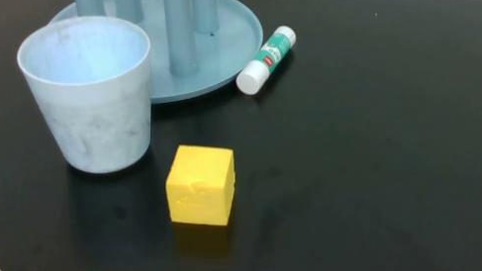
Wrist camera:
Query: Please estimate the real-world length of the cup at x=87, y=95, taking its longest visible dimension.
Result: Roughly 3.9 in
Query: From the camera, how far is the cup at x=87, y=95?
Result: Roughly 13.5 in
